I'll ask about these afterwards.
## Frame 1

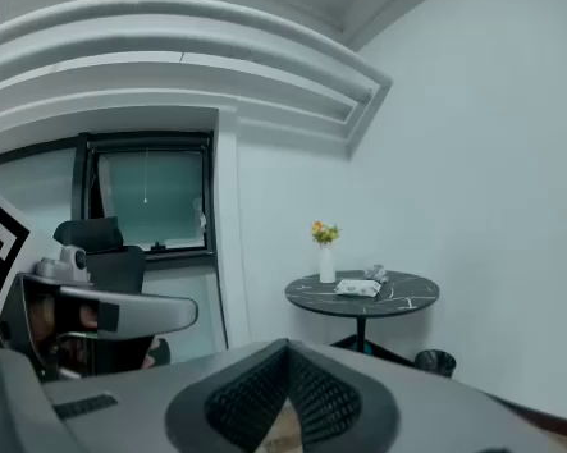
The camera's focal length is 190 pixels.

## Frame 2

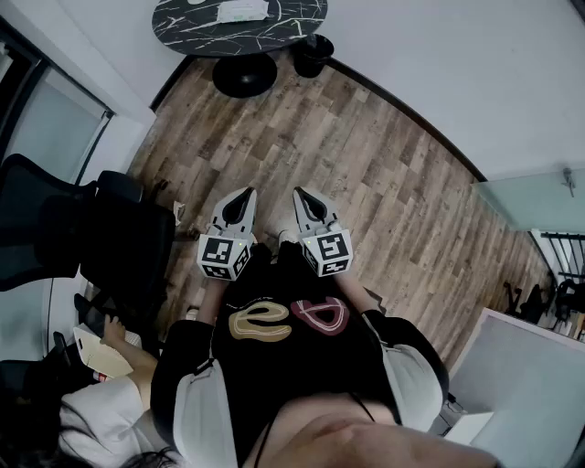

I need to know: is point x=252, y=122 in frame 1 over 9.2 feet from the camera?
No
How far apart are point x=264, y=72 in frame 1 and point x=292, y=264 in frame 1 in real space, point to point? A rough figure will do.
4 feet
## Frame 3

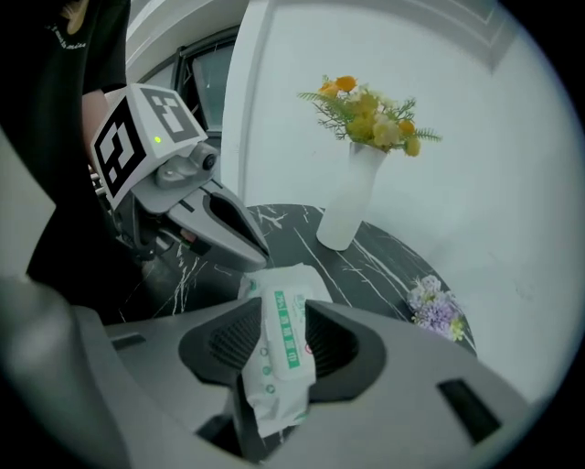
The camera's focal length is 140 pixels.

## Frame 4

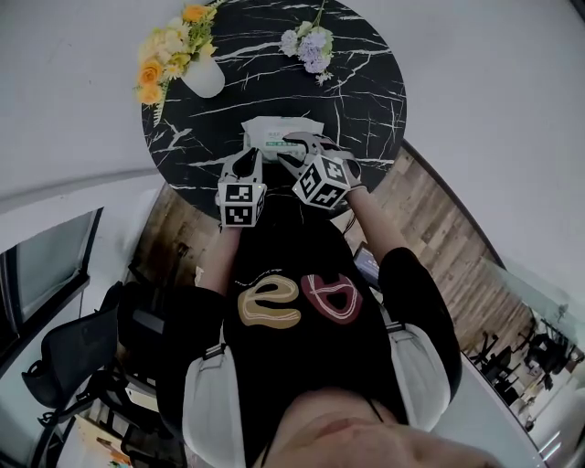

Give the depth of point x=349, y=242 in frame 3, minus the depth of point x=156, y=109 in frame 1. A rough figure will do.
-2 feet
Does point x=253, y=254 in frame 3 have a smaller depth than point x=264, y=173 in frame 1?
Yes
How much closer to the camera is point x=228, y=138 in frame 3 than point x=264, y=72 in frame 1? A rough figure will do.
2 feet
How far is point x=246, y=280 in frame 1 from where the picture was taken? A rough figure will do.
4 feet
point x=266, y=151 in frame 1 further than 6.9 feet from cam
No
